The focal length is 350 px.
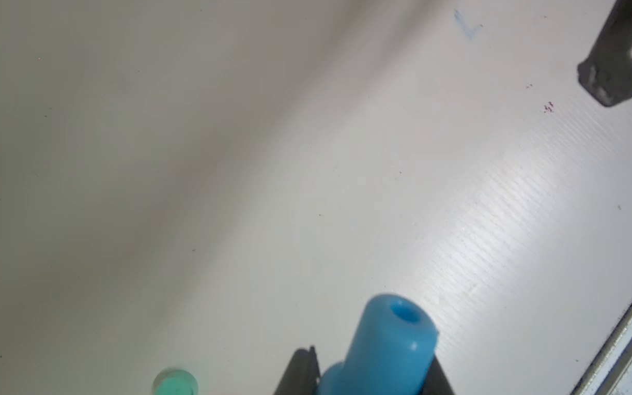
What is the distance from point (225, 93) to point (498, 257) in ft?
0.73

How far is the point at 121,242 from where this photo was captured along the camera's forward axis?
258mm

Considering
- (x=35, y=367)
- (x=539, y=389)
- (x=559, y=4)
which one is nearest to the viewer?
(x=559, y=4)

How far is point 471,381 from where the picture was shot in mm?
247

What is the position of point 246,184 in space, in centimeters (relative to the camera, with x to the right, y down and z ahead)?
(-4.6, -0.9, 25.0)

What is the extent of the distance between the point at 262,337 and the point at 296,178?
0.11 meters

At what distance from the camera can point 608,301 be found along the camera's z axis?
9.29 inches

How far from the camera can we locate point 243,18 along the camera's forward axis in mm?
242

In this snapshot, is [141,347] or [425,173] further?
[141,347]

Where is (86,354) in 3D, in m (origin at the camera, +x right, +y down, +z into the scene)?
(-0.152, 0.098, 0.265)

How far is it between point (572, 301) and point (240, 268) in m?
0.24

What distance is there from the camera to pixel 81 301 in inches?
10.36

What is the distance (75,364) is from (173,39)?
0.711 ft

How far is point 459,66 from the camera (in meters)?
0.23

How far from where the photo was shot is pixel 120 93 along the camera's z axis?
0.826 ft

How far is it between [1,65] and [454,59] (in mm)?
308

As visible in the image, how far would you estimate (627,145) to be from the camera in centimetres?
22.7

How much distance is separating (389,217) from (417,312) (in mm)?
165

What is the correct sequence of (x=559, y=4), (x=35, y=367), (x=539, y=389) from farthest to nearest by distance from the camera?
(x=35, y=367) → (x=539, y=389) → (x=559, y=4)

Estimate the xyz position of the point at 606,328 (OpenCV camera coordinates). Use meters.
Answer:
(0.218, 0.092, 0.237)

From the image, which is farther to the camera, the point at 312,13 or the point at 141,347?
the point at 141,347

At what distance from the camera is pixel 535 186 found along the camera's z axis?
0.768ft
